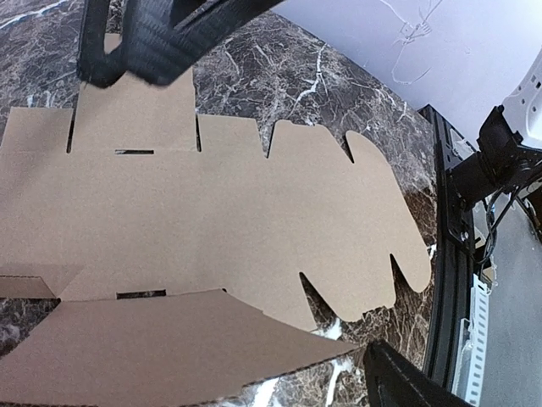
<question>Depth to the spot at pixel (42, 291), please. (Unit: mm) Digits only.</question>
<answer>134</answer>
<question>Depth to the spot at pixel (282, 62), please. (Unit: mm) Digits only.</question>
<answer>337</answer>
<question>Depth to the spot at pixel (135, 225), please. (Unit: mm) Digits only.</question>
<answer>179</answer>
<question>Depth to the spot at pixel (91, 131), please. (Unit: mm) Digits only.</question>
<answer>193</answer>
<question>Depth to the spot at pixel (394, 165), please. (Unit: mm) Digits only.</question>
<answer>329</answer>
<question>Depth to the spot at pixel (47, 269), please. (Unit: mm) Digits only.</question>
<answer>141</answer>
